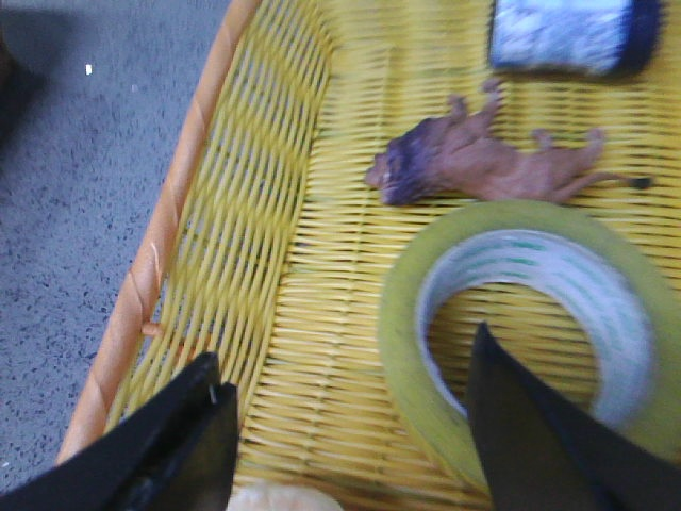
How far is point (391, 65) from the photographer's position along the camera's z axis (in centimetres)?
31.8

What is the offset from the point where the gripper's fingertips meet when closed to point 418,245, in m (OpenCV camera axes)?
(0.031, -0.031, 0.102)

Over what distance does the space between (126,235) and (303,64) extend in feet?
0.468

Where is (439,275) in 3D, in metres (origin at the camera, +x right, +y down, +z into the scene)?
(0.042, 0.013, 0.216)

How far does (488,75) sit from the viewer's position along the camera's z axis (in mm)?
292

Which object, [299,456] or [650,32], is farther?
[650,32]

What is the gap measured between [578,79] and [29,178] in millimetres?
335

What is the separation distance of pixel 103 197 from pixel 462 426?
0.820 ft

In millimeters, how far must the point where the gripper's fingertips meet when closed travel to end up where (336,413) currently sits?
129

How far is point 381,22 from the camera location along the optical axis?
315mm

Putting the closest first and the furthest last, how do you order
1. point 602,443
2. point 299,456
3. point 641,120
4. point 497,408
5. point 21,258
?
point 602,443, point 497,408, point 299,456, point 641,120, point 21,258

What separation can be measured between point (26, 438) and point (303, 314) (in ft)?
0.494

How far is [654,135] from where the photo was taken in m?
0.273

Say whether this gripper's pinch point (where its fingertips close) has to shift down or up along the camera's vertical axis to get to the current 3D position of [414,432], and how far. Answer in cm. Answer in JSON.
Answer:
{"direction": "down", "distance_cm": 3.6}

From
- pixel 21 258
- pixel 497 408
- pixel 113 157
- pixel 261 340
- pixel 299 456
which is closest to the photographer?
pixel 497 408

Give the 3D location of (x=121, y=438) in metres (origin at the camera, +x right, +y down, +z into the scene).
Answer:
(-0.033, 0.030, 0.081)

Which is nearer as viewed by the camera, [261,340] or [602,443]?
[602,443]

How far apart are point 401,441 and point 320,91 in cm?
19.7

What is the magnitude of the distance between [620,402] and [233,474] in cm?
14.1

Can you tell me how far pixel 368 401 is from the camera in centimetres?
23.8

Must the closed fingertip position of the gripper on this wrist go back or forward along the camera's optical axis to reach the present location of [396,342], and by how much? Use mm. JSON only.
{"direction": "forward", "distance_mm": 82}

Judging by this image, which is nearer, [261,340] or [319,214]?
[261,340]

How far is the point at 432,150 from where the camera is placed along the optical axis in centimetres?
25.6

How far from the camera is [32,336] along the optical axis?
286 mm

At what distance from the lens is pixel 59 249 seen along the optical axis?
0.309 metres

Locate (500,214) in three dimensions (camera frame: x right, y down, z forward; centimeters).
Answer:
(6.9, -1.2, 22.1)

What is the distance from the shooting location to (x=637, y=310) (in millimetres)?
193
